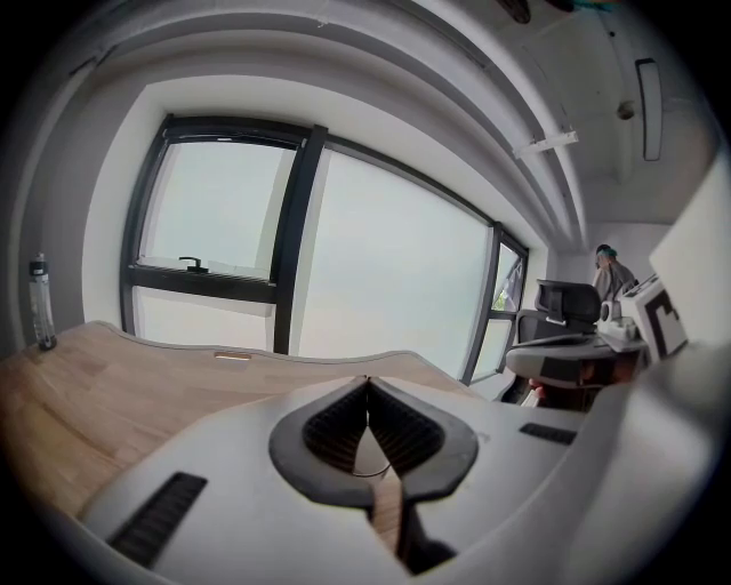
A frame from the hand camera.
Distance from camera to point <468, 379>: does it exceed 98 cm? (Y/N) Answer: Y
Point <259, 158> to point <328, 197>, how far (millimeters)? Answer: 429 mm
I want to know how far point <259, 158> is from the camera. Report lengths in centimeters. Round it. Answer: 68 cm
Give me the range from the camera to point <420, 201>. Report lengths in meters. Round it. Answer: 1.10 m
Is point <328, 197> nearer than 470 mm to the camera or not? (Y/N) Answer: N
